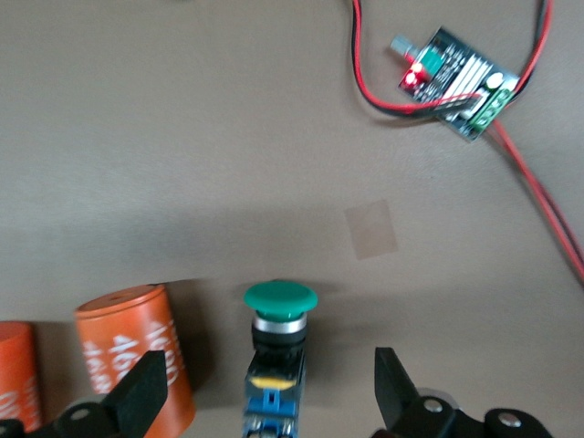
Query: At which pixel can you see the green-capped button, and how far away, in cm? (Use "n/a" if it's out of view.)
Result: <278, 311>, 17.7 centimetres
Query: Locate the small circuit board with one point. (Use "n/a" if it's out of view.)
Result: <453, 80>
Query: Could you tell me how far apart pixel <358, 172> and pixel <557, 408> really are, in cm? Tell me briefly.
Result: Taking depth into account, pixel <358, 172> and pixel <557, 408> are 17.1 centimetres apart.
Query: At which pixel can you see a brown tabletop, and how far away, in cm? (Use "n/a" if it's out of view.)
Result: <182, 136>, 20.3 centimetres
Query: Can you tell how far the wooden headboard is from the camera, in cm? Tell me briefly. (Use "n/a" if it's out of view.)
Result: n/a
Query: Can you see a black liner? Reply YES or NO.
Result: NO.
